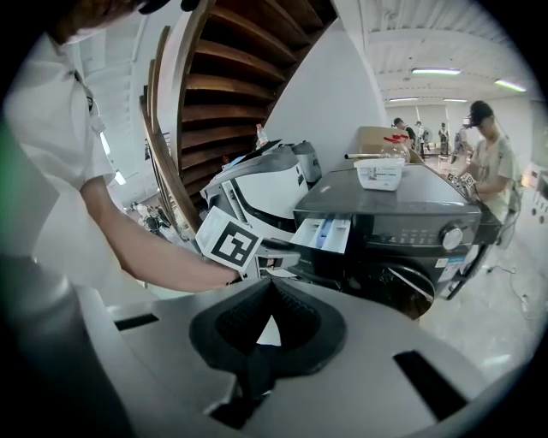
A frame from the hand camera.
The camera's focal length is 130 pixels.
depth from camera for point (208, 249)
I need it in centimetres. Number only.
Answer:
15.4
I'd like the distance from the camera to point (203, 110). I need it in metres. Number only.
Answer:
0.885
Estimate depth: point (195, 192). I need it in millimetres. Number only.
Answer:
1564
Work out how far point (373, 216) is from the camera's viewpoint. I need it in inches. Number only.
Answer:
11.3
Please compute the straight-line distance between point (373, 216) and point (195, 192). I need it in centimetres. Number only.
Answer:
185.9
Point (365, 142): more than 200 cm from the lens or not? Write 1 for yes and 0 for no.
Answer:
0
